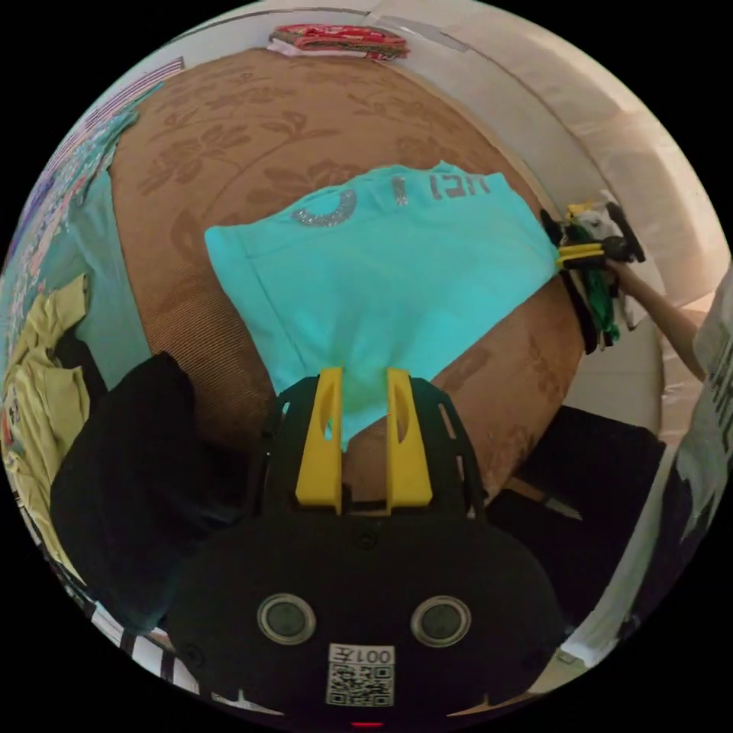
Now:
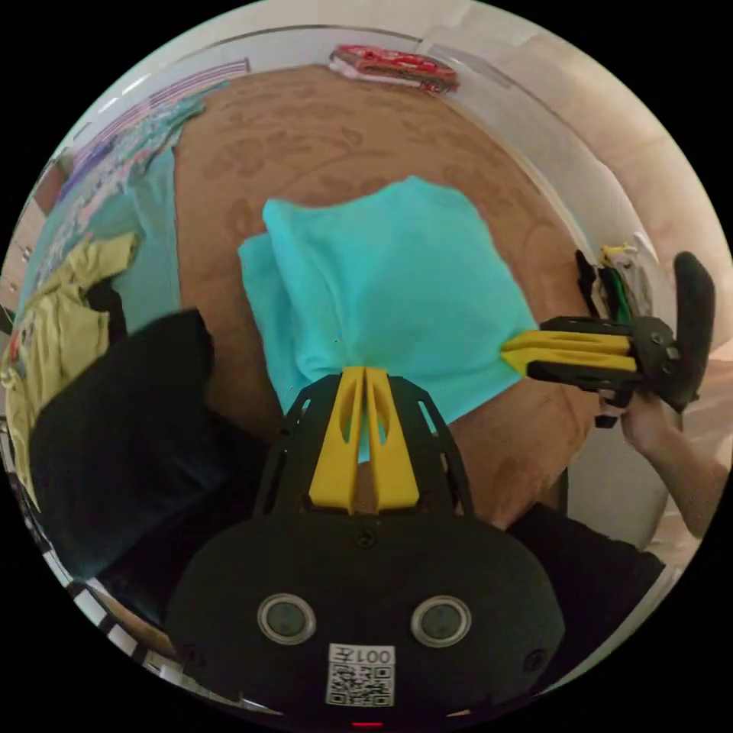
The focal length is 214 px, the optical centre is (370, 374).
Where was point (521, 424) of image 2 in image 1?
[501, 392]
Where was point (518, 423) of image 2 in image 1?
[497, 391]
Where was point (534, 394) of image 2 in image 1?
[510, 361]
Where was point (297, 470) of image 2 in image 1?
on the gripper
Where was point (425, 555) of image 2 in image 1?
on the gripper
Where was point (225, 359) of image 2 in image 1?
[205, 387]
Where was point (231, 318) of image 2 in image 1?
[201, 345]
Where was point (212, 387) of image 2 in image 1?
[200, 418]
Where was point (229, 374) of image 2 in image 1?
[213, 402]
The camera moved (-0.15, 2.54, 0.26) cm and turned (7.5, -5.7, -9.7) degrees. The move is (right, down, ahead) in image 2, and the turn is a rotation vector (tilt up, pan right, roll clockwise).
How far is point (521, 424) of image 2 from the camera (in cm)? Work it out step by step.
Same point in image 1: (501, 392)
Lens distortion: too large to triangulate
Estimated depth ≈ 24.3 cm
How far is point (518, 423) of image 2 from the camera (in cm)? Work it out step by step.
Same point in image 1: (497, 391)
Lens distortion: too large to triangulate
Estimated depth ≈ 24.2 cm
